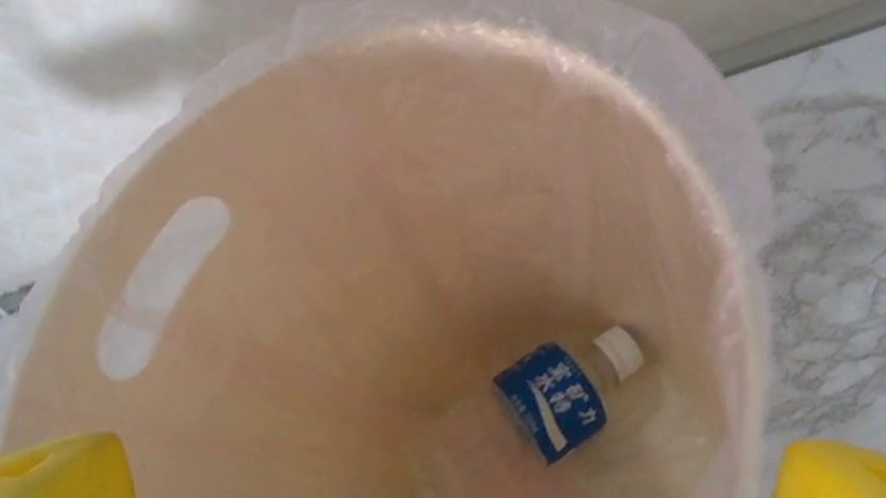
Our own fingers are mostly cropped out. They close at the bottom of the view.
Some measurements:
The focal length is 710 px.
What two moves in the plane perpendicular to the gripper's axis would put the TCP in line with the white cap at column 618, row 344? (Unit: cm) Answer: right by 10.2 centimeters; down by 19.1 centimeters
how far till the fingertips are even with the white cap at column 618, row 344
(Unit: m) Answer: 0.292 meters
